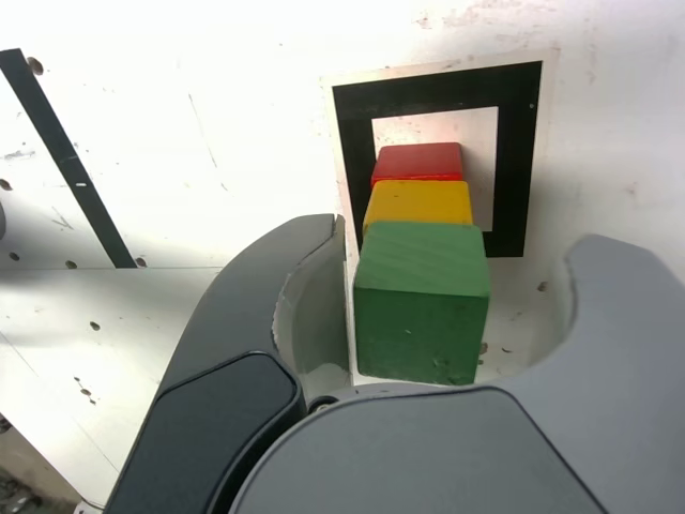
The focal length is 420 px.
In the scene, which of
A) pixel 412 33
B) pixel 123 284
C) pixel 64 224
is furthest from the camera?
pixel 123 284

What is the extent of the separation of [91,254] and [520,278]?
302 millimetres

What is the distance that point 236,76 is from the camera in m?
0.21

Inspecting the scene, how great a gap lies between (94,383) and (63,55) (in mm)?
321

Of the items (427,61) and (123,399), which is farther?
(123,399)

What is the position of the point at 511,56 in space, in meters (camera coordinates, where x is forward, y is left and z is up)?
(0.186, -0.077, 0.090)

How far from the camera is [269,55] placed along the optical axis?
206mm

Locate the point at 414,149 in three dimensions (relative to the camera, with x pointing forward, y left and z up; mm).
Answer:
(211, -38, 55)

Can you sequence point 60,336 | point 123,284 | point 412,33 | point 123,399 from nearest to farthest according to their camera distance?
point 412,33 → point 123,284 → point 60,336 → point 123,399

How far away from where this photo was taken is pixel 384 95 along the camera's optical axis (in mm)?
206

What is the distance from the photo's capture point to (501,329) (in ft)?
0.91

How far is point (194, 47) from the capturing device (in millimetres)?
211

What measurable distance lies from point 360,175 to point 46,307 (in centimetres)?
30.8

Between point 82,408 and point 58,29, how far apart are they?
393 mm

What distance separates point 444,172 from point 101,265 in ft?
0.87

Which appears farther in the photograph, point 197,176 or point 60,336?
point 60,336

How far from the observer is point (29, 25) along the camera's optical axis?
0.22 meters

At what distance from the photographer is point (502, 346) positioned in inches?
11.25

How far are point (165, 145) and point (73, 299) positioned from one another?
0.608 feet

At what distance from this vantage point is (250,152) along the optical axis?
0.780 feet

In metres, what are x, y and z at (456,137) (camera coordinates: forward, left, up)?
(0.212, -0.060, 0.061)

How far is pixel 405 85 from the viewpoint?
202 mm
